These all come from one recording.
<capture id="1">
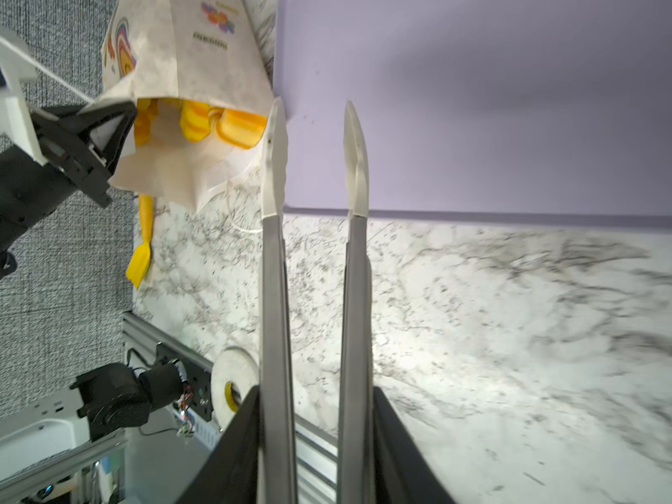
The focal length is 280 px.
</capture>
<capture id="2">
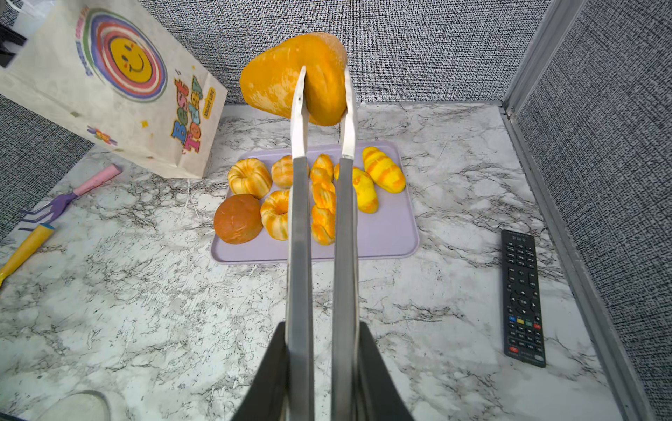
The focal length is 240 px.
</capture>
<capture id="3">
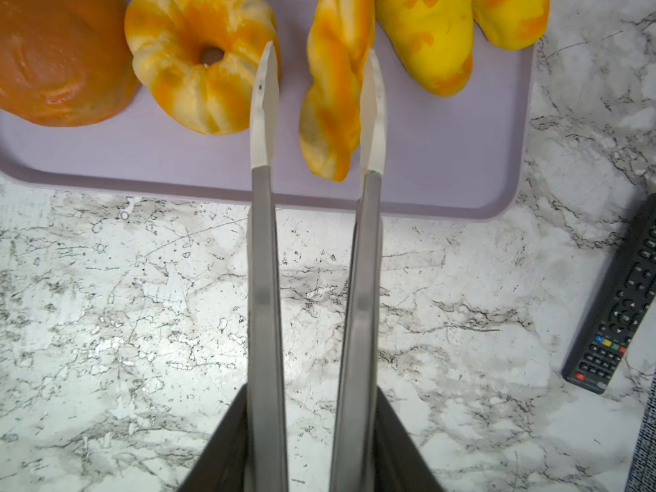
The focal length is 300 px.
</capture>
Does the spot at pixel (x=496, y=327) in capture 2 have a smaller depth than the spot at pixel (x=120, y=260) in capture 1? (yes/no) Yes.
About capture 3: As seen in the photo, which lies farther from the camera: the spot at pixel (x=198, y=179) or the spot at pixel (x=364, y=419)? spot at pixel (x=198, y=179)
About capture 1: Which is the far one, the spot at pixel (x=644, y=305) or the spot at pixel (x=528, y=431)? spot at pixel (x=528, y=431)
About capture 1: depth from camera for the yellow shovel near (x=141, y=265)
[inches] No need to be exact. 23
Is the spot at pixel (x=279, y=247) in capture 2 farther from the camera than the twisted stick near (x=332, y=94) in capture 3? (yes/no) Yes.
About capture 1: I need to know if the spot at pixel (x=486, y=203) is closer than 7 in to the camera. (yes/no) No.
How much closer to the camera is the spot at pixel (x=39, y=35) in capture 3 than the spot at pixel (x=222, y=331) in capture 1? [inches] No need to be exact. 12
